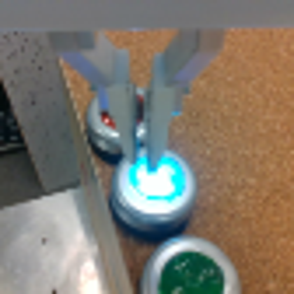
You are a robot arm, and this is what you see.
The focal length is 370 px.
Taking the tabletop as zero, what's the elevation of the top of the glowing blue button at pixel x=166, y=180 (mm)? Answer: Roughly 46 mm.
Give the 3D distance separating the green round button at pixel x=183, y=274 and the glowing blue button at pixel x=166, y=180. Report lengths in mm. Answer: Roughly 69 mm.
